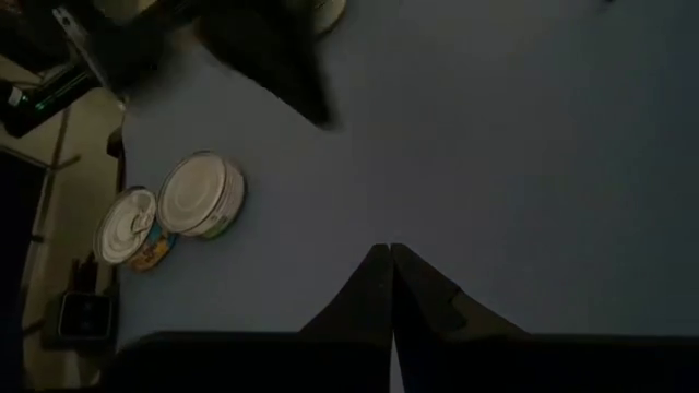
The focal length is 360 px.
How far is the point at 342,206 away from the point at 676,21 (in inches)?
10.88

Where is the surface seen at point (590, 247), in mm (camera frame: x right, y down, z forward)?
(149, 30, 220)

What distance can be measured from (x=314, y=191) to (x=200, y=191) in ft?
0.355

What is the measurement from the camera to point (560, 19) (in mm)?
285

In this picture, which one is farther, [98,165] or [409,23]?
[98,165]

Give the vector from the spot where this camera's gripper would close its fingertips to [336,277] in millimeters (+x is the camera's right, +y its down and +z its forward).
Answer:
(-23, 44, 171)

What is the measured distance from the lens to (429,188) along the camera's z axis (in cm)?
27.7

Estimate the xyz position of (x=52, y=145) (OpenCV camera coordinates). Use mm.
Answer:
(-2004, -356, 2350)

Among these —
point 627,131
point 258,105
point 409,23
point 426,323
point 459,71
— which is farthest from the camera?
point 258,105

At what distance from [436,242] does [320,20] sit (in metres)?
0.280

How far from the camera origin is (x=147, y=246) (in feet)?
1.118

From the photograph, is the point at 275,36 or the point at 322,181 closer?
the point at 275,36

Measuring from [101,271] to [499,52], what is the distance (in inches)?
17.80

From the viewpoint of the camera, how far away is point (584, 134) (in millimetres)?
246

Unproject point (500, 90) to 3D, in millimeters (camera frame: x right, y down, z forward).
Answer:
(119, -87, 283)

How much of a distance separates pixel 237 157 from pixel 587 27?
0.332m

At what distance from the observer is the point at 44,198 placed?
2.144m

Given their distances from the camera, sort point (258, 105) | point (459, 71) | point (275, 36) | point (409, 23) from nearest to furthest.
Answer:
point (275, 36) → point (459, 71) → point (409, 23) → point (258, 105)

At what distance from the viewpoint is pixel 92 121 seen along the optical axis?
2353mm

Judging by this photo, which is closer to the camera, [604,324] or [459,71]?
[604,324]

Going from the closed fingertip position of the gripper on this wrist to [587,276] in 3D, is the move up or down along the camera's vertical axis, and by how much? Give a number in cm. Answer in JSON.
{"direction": "down", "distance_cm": 2.9}

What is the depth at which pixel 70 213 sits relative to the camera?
2054mm

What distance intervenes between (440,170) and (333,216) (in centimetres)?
9.6

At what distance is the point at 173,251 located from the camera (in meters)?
0.361

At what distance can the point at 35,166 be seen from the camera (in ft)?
7.121

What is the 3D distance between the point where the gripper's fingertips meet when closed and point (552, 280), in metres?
0.165

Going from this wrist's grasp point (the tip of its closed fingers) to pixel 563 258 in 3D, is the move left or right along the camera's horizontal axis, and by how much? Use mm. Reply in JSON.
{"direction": "right", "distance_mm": 123}
